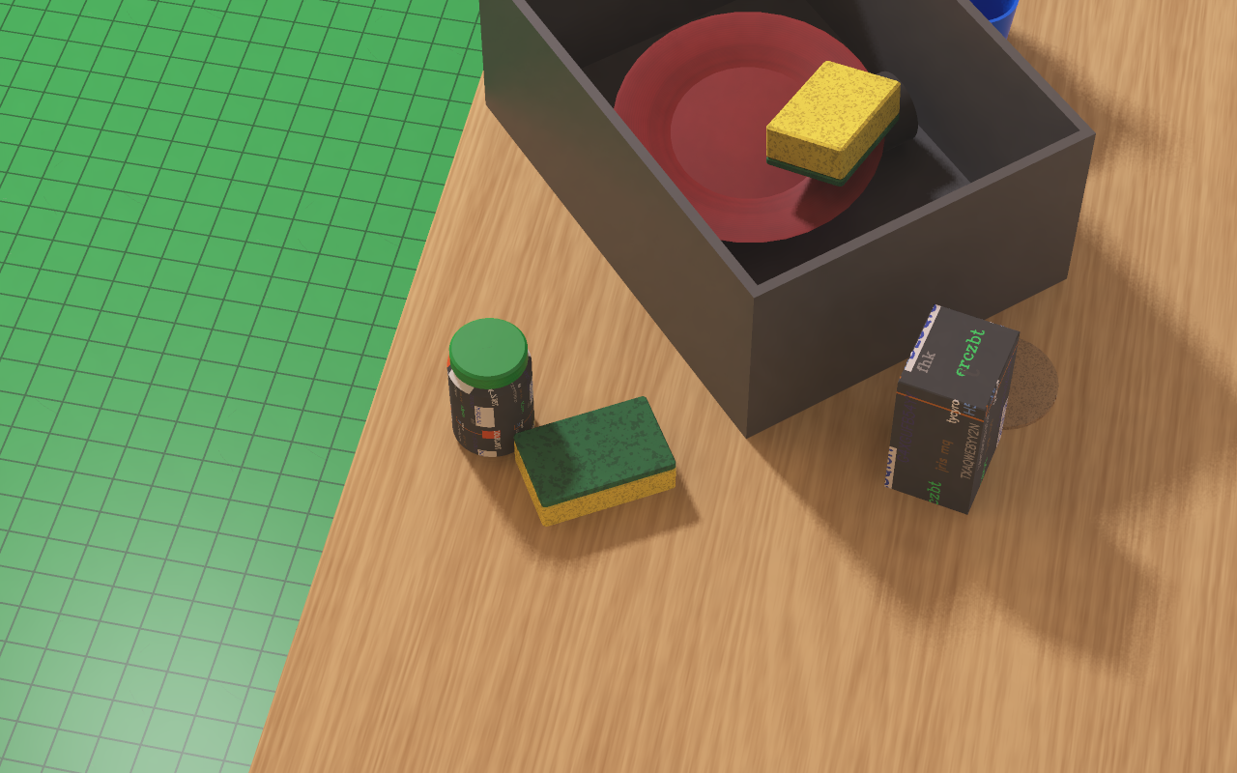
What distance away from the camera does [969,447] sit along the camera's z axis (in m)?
1.96

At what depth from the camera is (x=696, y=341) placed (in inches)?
81.52

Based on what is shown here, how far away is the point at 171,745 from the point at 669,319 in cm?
102.9

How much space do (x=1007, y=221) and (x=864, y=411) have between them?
0.588 feet

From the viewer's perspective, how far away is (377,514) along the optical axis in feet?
6.65

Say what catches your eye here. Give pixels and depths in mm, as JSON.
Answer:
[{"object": "sponge", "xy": [833, 123], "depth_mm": 2082}]

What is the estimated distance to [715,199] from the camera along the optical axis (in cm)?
212.9

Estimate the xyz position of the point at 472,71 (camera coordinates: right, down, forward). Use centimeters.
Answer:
(-18.5, -39.9, 346.8)

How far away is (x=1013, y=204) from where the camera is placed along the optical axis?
2031 millimetres

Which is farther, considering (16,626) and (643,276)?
(16,626)

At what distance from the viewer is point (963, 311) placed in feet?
6.91

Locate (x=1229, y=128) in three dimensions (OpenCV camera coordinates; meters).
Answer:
(0.502, -0.212, 2.252)

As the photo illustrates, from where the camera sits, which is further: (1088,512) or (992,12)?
(992,12)

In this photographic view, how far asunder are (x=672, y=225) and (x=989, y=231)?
0.24 meters

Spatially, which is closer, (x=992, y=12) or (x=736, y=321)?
(x=736, y=321)

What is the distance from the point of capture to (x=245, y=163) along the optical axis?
3376 millimetres

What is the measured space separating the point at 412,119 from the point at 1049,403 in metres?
1.50

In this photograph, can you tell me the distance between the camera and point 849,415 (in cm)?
207.9
